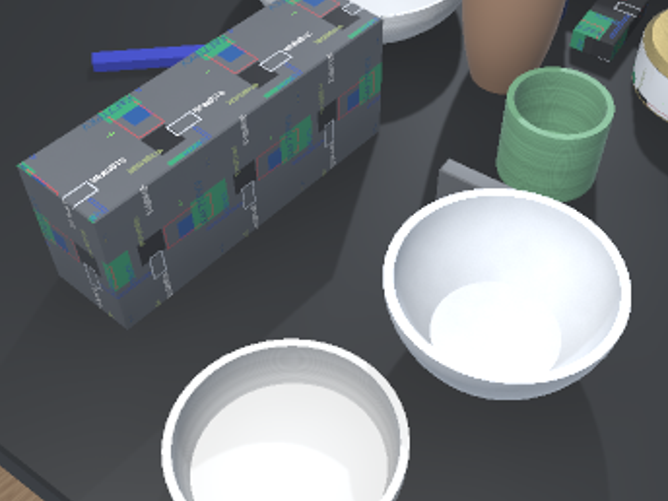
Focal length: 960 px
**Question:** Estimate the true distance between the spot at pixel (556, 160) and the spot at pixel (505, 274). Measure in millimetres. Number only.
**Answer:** 69

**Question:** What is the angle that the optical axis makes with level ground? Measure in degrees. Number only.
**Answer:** 50

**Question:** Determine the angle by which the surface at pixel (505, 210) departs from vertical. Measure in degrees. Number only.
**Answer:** 13

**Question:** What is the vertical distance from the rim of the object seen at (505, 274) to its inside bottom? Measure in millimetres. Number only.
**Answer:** 41

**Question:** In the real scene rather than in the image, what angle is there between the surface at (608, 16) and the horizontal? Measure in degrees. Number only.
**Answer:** 0

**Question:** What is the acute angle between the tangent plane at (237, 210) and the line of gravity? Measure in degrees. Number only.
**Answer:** 0

